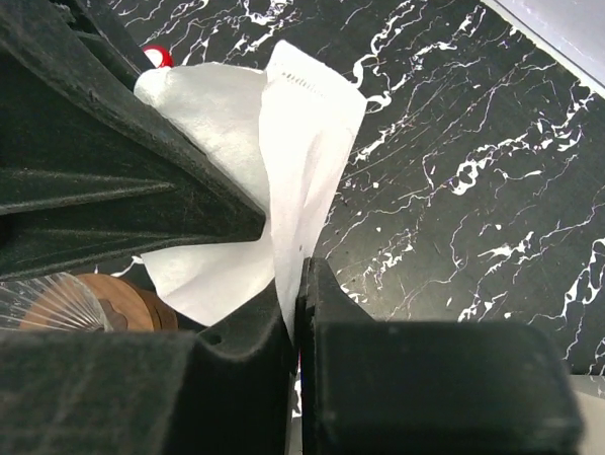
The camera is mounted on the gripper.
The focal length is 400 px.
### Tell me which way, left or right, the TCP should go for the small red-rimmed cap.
The small red-rimmed cap? left.

